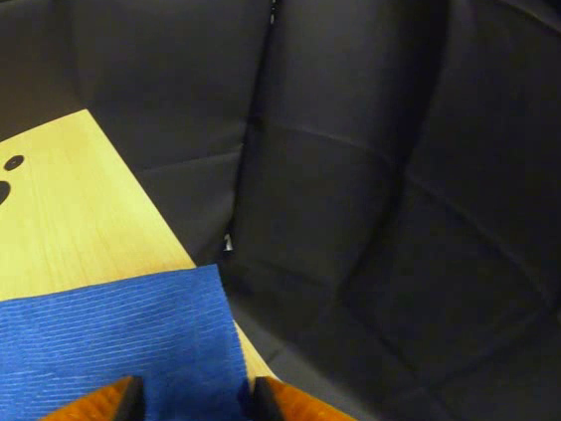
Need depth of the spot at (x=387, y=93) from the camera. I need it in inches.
16.6

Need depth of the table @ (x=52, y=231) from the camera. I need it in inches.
7.3

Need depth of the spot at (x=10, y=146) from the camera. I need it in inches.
10.8

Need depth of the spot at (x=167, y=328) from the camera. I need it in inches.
5.6

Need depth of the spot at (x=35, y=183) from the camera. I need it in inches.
8.8

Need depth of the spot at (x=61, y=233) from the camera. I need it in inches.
7.3

